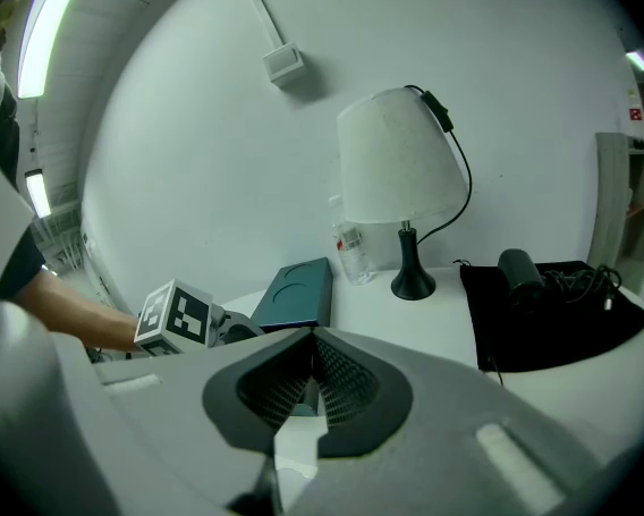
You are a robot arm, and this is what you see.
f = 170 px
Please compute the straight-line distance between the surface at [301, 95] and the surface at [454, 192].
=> about 0.393 m
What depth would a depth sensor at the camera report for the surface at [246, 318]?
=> about 0.267 m
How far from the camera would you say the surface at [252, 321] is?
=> about 0.273 m
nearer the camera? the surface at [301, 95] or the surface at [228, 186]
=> the surface at [301, 95]
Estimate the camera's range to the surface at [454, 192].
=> about 0.179 m
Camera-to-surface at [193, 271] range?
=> about 0.678 m
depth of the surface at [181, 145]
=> about 0.414 m
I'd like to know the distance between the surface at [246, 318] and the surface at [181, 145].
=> about 0.620 m
